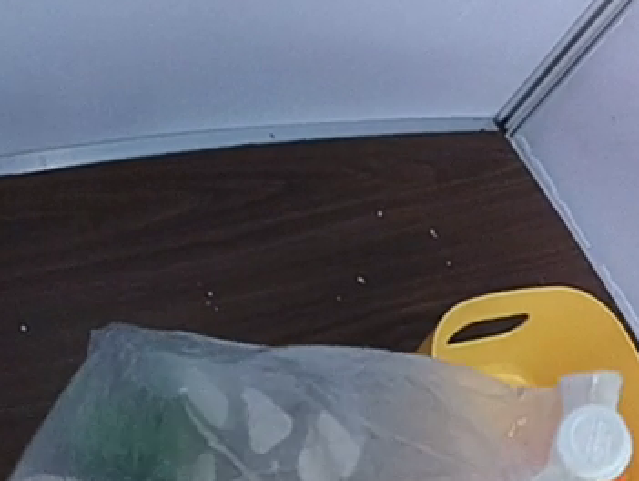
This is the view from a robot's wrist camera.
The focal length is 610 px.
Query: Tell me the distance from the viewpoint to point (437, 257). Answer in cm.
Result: 58.2 cm
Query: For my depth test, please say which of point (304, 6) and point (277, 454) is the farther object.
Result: point (304, 6)
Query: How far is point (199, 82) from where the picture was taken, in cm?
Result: 51.9 cm
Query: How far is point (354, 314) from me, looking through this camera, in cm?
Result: 50.3 cm
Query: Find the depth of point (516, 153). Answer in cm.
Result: 74.9 cm
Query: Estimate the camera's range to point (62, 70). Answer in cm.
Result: 43.7 cm
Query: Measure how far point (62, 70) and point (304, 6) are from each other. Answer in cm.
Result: 20.6 cm
